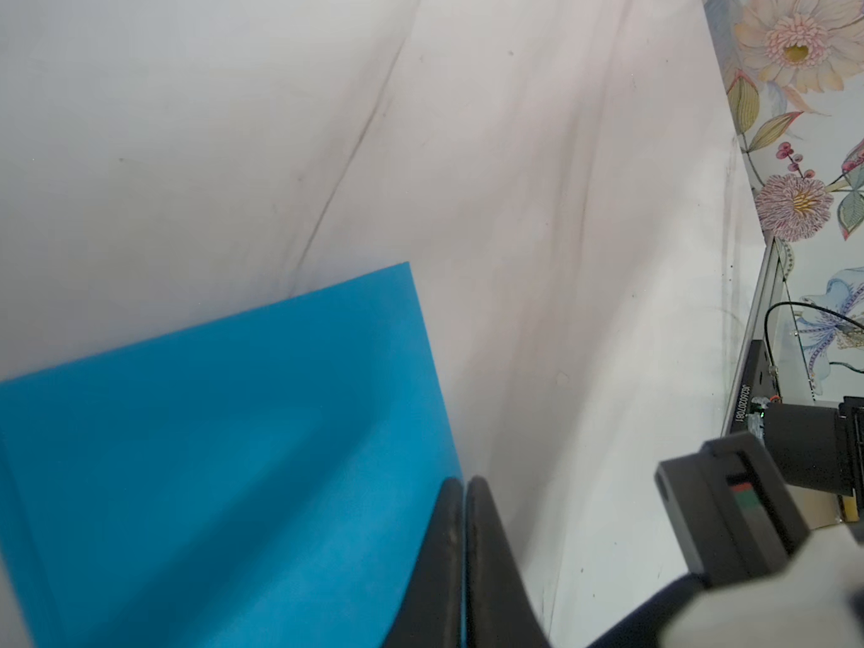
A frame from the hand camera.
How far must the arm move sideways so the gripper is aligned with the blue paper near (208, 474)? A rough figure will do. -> 6cm left
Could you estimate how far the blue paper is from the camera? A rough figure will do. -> approximately 10cm
